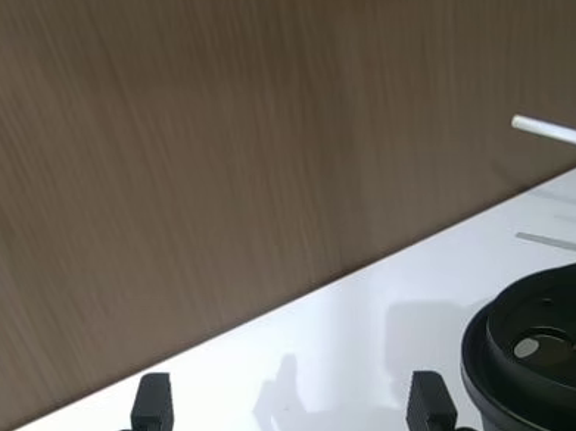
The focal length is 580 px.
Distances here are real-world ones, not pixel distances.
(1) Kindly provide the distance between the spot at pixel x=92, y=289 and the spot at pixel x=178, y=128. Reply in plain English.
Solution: About 0.11m, straight-line.
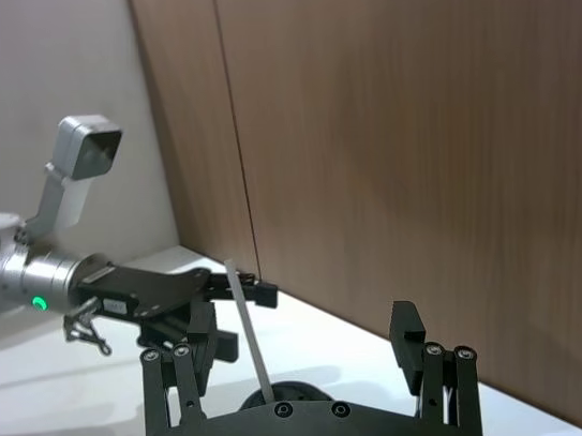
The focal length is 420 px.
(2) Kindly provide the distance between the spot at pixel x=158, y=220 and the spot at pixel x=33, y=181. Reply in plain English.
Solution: About 0.29m, straight-line.
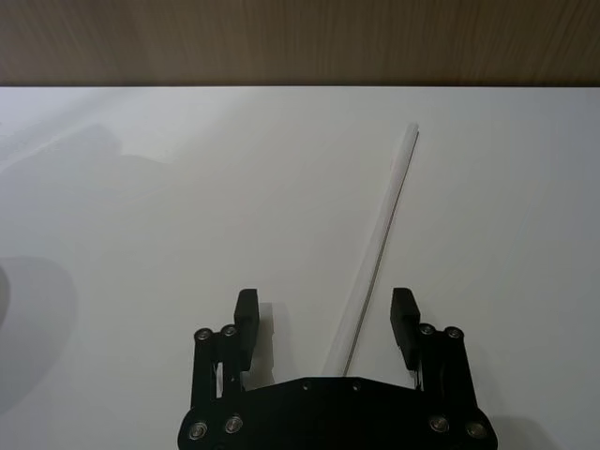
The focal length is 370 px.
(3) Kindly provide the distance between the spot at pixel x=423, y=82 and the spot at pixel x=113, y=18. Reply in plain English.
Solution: About 0.25m, straight-line.
